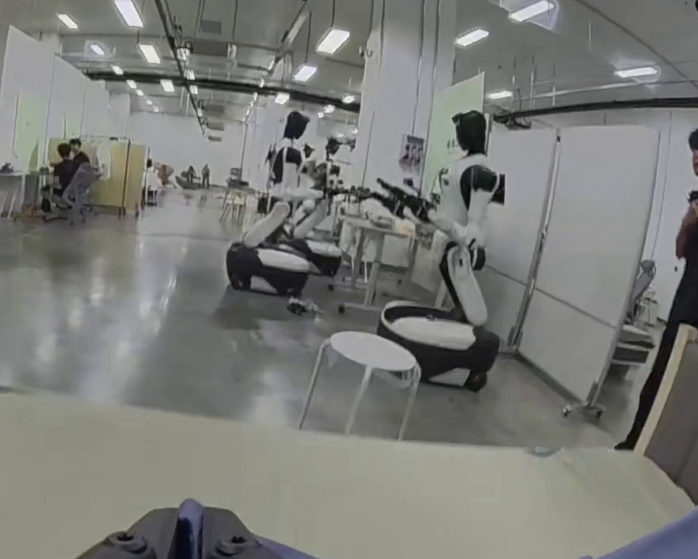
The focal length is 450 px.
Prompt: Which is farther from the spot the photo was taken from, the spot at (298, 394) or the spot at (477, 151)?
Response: spot at (477, 151)

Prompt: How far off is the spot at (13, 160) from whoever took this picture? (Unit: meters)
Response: 5.44

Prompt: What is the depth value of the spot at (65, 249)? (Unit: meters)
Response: 4.07

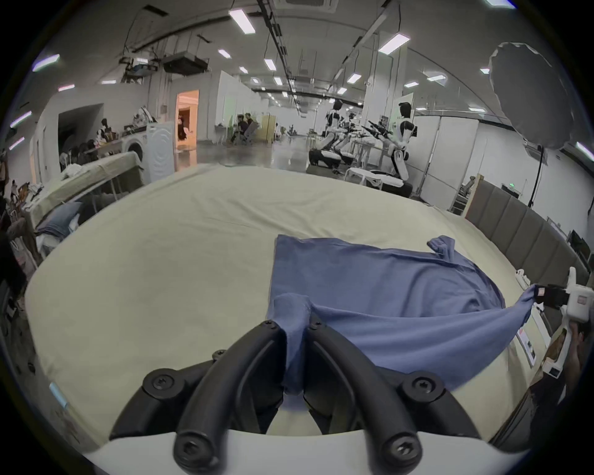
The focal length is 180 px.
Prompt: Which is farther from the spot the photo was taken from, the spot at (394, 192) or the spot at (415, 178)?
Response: spot at (415, 178)

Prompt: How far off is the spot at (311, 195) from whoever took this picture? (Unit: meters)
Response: 0.63

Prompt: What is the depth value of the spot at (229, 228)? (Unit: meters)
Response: 0.38

